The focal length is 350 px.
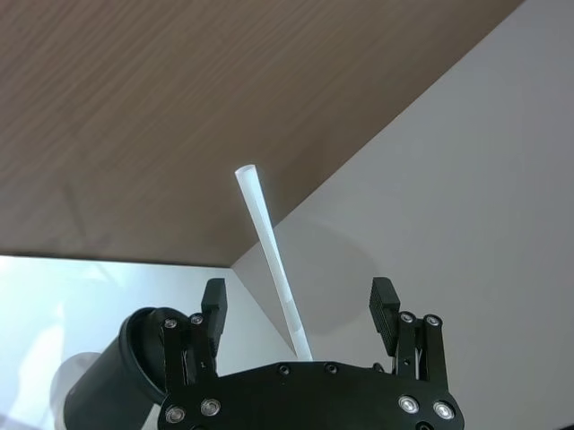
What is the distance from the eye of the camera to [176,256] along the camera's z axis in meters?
0.612

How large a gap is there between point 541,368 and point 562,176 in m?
0.357

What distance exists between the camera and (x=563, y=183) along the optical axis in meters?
0.643

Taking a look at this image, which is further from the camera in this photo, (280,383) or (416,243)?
(416,243)

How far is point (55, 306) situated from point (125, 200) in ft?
0.425

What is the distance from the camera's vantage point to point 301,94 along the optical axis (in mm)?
467

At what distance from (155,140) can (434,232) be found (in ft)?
1.918

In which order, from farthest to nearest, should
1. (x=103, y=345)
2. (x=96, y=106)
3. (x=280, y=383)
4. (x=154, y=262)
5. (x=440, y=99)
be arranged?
(x=440, y=99) > (x=154, y=262) > (x=103, y=345) > (x=96, y=106) > (x=280, y=383)

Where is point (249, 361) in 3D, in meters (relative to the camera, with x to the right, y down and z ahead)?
(-0.062, 0.247, 0.601)

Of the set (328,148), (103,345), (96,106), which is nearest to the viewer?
(96,106)

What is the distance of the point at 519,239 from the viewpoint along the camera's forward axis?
0.669 metres

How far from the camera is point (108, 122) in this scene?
0.304 meters

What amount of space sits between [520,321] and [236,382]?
728 mm

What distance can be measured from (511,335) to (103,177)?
2.420 feet

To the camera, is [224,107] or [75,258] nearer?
[224,107]

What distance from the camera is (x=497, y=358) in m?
0.672

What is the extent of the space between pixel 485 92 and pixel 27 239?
79.6 cm

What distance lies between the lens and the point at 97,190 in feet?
1.180

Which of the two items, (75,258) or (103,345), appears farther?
(75,258)

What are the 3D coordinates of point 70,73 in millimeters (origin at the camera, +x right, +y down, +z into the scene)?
(-154, -103, 250)

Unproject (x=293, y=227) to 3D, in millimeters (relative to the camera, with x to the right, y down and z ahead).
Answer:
(18, 26, 830)

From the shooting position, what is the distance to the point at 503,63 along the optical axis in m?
0.698

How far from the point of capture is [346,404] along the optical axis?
0.109m
